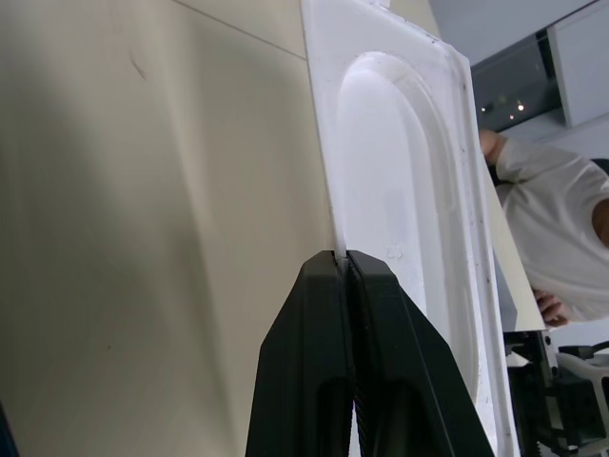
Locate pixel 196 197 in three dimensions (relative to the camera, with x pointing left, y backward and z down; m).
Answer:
(0.046, -0.154, -0.013)

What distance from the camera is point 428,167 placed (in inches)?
6.26

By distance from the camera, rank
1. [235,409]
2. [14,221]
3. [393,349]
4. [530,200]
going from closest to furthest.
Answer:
[393,349] → [14,221] → [235,409] → [530,200]

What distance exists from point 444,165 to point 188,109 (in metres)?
0.11

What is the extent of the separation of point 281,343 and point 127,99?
0.12 m

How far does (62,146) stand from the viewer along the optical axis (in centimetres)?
11.5

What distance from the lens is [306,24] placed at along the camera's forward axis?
0.11 meters

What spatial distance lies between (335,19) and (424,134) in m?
0.06

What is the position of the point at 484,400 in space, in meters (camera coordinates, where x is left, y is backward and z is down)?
(-0.074, -0.152, 0.071)

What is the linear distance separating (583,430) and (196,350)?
23.0 cm

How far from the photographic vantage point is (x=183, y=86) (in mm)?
163

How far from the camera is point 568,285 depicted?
90.5 cm

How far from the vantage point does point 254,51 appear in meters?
0.21

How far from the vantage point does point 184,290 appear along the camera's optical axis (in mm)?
138

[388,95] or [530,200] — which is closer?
[388,95]

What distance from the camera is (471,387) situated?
151 millimetres

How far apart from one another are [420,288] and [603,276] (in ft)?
3.29

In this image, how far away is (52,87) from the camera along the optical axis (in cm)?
11.6

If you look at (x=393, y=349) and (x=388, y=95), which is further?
(x=388, y=95)

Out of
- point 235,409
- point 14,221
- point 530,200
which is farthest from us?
point 530,200

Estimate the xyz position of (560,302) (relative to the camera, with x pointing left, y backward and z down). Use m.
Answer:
(-0.637, -0.916, 0.185)

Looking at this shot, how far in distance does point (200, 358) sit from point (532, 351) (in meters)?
0.22
